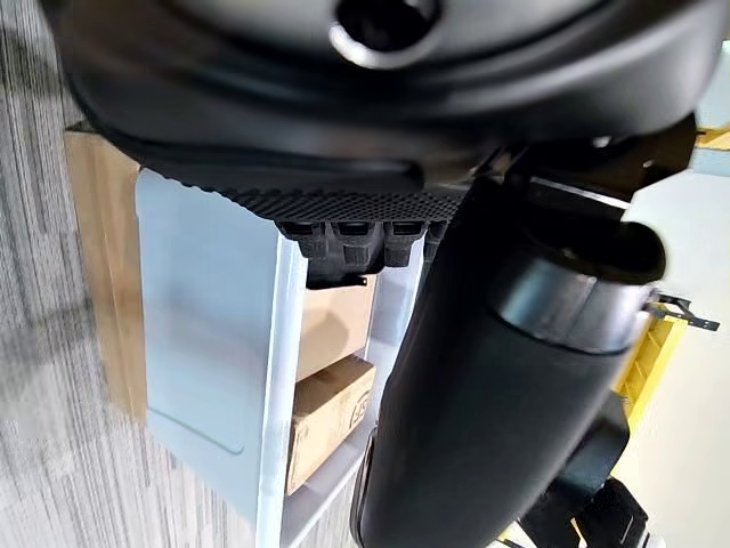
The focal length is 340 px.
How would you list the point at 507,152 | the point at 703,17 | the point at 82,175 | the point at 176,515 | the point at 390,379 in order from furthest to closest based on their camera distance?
1. the point at 176,515
2. the point at 82,175
3. the point at 390,379
4. the point at 507,152
5. the point at 703,17

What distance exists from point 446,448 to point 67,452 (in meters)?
0.862

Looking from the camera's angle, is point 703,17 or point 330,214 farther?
point 330,214

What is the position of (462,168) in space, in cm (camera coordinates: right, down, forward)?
(1.5, -2.2, 6.5)

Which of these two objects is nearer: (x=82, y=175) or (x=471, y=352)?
(x=471, y=352)

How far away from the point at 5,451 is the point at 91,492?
224mm

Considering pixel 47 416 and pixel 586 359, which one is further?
pixel 47 416

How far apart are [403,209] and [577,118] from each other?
0.051 meters

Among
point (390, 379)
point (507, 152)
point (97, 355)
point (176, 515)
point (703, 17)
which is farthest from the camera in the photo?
point (176, 515)

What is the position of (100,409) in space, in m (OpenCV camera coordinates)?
(-0.543, 0.235, 0.668)

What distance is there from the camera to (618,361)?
0.211ft

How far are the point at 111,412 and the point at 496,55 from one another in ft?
2.938

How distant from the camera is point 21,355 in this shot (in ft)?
1.739

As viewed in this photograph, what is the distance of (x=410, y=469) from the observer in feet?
0.274

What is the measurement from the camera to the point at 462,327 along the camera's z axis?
0.069 metres

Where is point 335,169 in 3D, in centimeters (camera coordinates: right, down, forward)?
(-0.8, -2.2, 6.4)

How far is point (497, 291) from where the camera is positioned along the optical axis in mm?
63

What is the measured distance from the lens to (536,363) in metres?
0.066

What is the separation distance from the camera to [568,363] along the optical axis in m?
0.064

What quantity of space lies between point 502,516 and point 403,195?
0.080m

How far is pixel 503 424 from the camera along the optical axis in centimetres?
7.3

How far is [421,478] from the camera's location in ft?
0.270

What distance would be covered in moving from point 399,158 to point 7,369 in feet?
2.458
